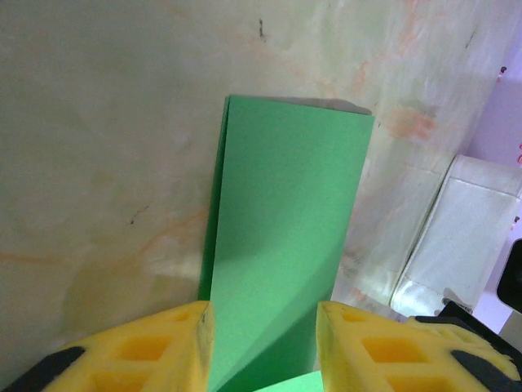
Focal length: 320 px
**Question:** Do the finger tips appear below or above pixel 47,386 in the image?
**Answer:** Above.

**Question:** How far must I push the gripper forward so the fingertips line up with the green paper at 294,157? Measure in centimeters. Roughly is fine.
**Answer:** 3 cm.

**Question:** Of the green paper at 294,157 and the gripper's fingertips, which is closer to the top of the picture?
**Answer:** The green paper at 294,157.

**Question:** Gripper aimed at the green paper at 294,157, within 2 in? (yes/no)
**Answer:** Yes.

